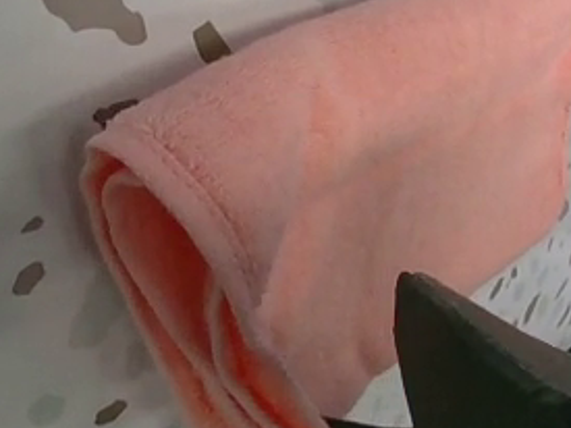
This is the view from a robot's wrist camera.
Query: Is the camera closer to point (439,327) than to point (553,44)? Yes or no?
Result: Yes.
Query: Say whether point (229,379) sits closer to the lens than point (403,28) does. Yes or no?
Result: Yes.
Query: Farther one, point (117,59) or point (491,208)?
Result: Point (491,208).
